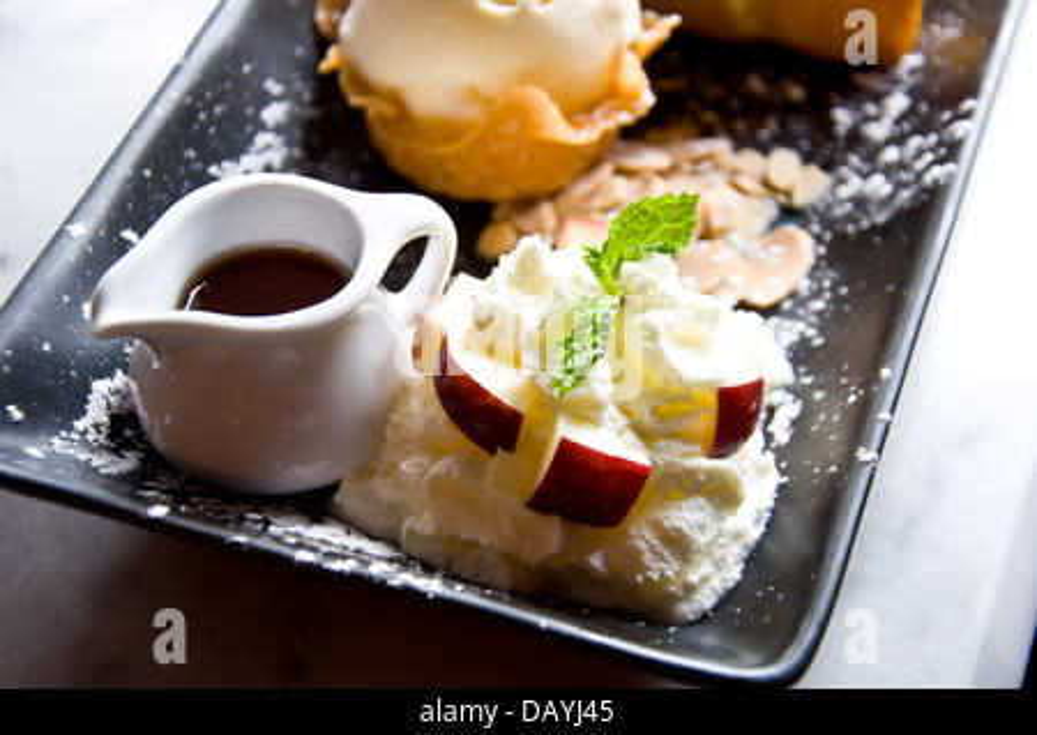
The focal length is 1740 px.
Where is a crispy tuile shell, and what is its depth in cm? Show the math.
Location: (508, 132)
Edges: (383, 155), (651, 104)
Size in the image = sqrt((651 - 383)^2 + (155 - 104)^2) = 273 px
Physical size: about 6.2 cm
Distance from the camera = focal length * physical size / size in the image = 1740 * 6.2 / 273 = 39.5 cm
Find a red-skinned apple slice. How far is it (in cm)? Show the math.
Location: (588, 473)
Edges: (540, 468), (646, 480)
Size in the image = sqrt((646 - 540)^2 + (480 - 468)^2) = 107 px
Physical size: about 1.9 cm
Distance from the camera = focal length * physical size / size in the image = 1740 * 1.9 / 107 = 30.9 cm
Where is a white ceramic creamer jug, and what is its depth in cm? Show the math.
Location: (275, 358)
Edges: (146, 432), (432, 201)
Size in the image = sqrt((432 - 146)^2 + (432 - 201)^2) = 368 px
Physical size: about 6.9 cm
Distance from the camera = focal length * physical size / size in the image = 1740 * 6.9 / 368 = 32.6 cm
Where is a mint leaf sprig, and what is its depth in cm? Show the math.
Location: (607, 268)
Edges: (554, 390), (674, 194)
Size in the image = sqrt((674 - 554)^2 + (390 - 194)^2) = 230 px
Physical size: about 4.4 cm
Distance from the camera = focal length * physical size / size in the image = 1740 * 4.4 / 230 = 33.3 cm
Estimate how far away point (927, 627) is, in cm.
34.9
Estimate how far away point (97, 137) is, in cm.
42.9
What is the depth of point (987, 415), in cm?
38.3
